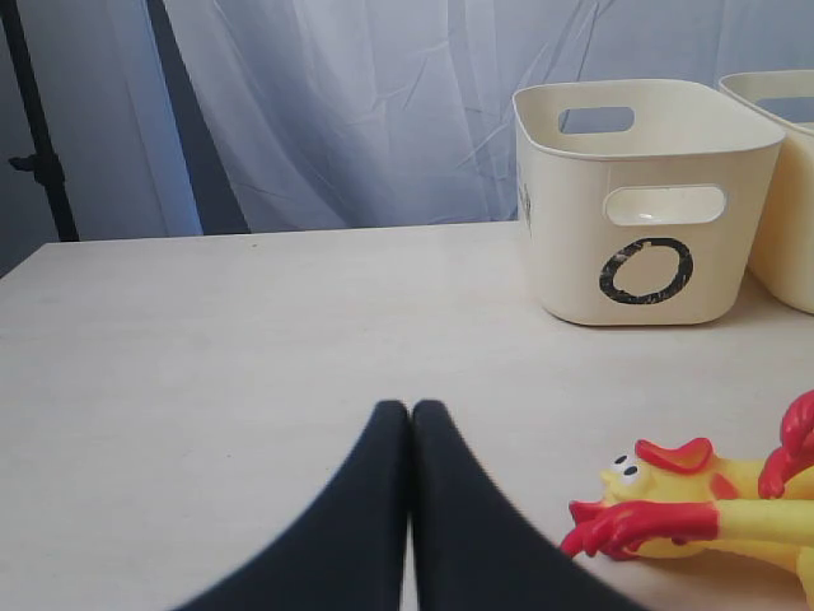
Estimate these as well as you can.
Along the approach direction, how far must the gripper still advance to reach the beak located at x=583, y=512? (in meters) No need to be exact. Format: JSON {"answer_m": 0.14}
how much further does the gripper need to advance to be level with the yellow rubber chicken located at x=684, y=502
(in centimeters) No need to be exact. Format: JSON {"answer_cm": 11}
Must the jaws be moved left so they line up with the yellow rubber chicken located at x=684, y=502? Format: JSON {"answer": false}
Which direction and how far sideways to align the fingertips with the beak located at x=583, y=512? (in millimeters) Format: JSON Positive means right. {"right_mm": 84}
